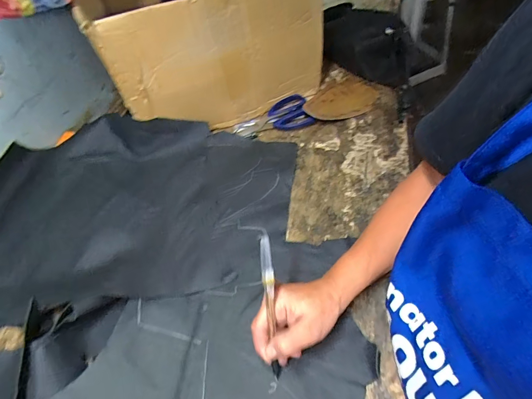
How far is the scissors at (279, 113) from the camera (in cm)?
62.4
